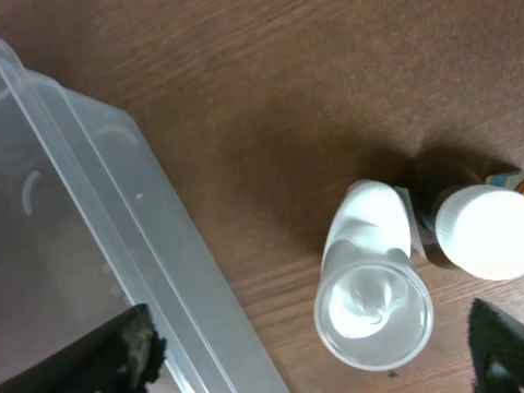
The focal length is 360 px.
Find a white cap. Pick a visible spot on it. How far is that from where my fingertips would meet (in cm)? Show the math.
Where the fingertips would meet: pixel (296, 325), depth ≈ 9.5 cm
White cap: pixel (490, 223), depth ≈ 11.1 cm
Ahead = object depth − fingertip depth = 11.1 − 9.5 = 1.6 cm
Right of the fingertips ≈ 6.1 cm
Down from the fingertips ≈ -2.6 cm
Straight-line distance = √(ahead² + right² + down²) = √(1.6² + 6.1² + (-2.6)²) = 6.8 cm
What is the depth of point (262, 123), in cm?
23.2
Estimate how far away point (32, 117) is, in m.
0.144
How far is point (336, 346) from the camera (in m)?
0.100
